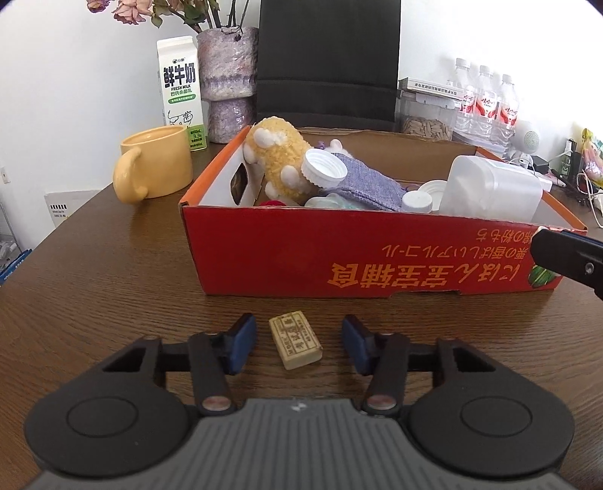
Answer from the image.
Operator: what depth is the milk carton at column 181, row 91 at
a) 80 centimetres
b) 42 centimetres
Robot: b
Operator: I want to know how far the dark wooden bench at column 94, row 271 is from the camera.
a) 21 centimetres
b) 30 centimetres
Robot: a
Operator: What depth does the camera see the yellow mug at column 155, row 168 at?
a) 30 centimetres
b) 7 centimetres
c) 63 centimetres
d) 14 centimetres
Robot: a
